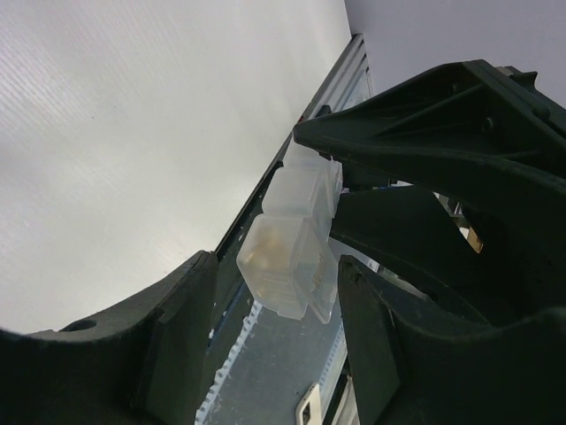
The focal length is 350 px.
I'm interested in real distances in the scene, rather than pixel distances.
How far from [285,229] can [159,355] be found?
67 millimetres

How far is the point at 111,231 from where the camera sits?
29.6cm

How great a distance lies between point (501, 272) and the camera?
0.473 ft

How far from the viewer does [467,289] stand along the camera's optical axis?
0.147 meters

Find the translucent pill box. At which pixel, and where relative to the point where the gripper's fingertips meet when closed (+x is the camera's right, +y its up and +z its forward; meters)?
(287, 252), offset (0.005, 0.004, -0.022)

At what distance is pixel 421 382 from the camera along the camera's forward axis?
62 millimetres

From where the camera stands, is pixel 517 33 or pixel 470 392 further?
pixel 517 33

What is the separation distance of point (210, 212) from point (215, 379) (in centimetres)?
21.6

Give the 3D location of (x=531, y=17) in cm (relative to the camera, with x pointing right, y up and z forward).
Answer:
(39.6, 31.5, 55.1)

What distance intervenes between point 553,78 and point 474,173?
681 millimetres

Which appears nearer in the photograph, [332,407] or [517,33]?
[517,33]

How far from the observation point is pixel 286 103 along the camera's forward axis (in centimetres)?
49.9

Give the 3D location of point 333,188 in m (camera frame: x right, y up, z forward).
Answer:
(0.024, 0.013, 0.169)

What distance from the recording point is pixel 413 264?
0.518 ft

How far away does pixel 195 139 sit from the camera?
361 millimetres

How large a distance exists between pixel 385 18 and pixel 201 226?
541mm

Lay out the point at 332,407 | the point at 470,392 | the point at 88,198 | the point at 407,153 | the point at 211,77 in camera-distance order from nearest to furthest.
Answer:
the point at 470,392, the point at 407,153, the point at 88,198, the point at 211,77, the point at 332,407

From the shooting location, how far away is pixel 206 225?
393 mm
